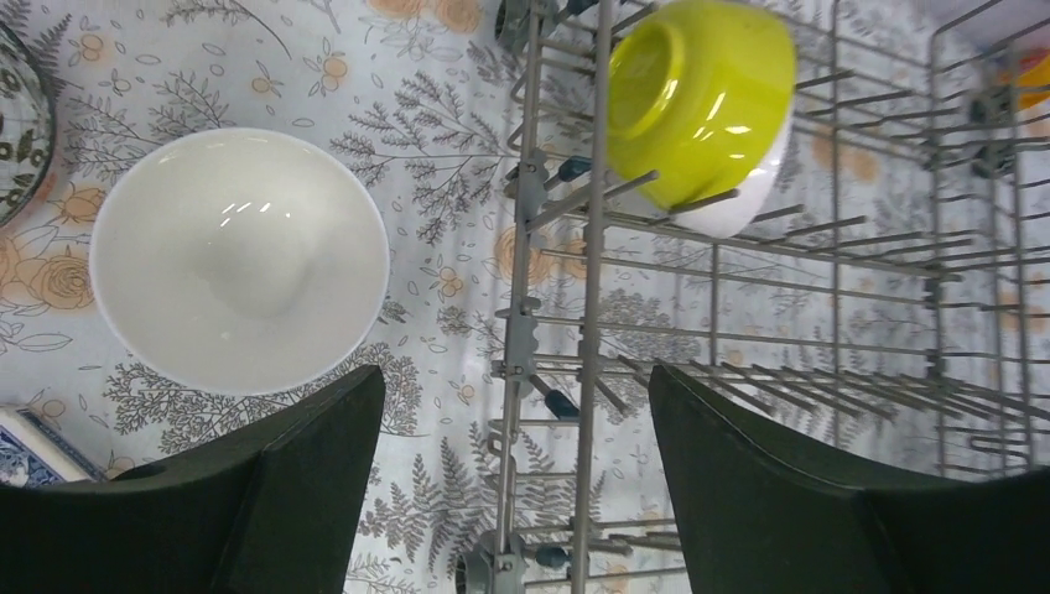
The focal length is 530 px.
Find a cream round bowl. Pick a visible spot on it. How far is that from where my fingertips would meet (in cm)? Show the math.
Where the fingertips would meet: pixel (519, 370), depth ≈ 14.9 cm
Cream round bowl: pixel (242, 260), depth ≈ 26.6 cm
Ahead = object depth − fingertip depth = 26.6 − 14.9 = 11.7 cm
Right of the fingertips ≈ -14.1 cm
Down from the fingertips ≈ -4.0 cm
Straight-line distance = √(ahead² + right² + down²) = √(11.7² + (-14.1)² + (-4.0)²) = 18.8 cm
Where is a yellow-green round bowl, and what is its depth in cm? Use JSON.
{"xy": [700, 99], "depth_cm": 24.4}
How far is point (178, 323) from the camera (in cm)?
23.4
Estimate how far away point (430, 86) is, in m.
0.33
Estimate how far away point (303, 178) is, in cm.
25.4
